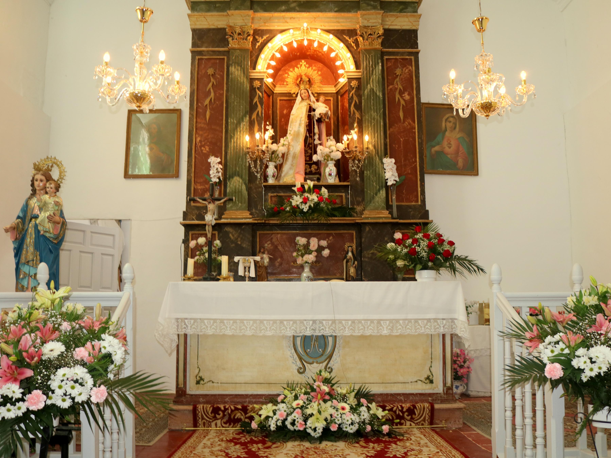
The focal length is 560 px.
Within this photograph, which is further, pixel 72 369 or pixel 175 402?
pixel 175 402

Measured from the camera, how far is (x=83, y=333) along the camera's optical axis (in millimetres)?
2998

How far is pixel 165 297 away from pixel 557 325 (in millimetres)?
3419

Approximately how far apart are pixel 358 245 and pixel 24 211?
14.0ft

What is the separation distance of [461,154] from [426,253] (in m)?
3.87

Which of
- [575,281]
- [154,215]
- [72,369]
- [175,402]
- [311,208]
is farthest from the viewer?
[154,215]

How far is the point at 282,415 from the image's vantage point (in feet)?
16.3

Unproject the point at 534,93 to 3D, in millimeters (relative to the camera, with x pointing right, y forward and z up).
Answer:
(3783, 9138, 2231)

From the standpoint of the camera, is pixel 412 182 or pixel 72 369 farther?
pixel 412 182

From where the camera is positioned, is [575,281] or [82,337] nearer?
[82,337]

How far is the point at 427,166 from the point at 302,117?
2.20 meters

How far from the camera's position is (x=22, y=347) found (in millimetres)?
2709

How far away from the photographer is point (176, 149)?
9.12m

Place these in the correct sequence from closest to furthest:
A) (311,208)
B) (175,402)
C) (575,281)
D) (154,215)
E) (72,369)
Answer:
(72,369) < (575,281) < (175,402) < (311,208) < (154,215)

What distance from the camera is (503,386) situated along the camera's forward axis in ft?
13.9

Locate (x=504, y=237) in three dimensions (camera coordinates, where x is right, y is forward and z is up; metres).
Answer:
(3.24, 9.03, -0.14)

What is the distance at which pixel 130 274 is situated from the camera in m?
4.56

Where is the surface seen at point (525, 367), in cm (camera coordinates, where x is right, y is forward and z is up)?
(123, 310, -78)

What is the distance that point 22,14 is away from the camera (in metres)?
8.75

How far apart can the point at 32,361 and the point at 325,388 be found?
295cm

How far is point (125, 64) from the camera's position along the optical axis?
926 cm

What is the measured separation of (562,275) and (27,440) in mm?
8333

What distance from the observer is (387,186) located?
8.13m
